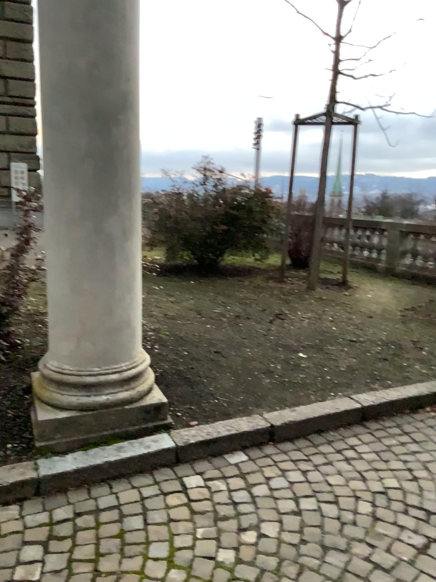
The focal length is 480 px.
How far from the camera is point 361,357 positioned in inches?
157

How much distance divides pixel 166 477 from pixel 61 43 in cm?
222

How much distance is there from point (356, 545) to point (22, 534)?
1.43m

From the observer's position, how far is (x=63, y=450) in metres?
2.53

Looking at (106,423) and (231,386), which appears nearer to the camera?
(106,423)

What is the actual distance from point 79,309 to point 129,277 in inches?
13.0

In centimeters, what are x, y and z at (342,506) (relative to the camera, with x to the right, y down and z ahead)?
(60, 106, 228)

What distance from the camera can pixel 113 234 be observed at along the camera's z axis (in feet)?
8.54

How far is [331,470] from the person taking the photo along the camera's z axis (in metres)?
2.58

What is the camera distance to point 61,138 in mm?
2422

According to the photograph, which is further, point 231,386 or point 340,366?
point 340,366

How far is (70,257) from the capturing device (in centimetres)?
253

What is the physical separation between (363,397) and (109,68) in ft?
8.23

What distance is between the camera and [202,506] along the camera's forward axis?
226 cm

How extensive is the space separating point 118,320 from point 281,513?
1309 mm

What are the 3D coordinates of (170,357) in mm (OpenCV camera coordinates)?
(-366, 565, 3754)

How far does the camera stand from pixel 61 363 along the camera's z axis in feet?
8.68

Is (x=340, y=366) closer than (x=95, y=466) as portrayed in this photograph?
No

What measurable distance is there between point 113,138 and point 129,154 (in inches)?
5.3

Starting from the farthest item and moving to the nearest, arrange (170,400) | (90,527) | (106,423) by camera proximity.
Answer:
(170,400) → (106,423) → (90,527)

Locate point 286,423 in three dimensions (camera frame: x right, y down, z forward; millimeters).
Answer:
(419, 839, 2918)

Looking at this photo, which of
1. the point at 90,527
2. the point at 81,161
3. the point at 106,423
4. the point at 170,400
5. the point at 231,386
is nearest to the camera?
the point at 90,527

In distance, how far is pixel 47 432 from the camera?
8.32 feet
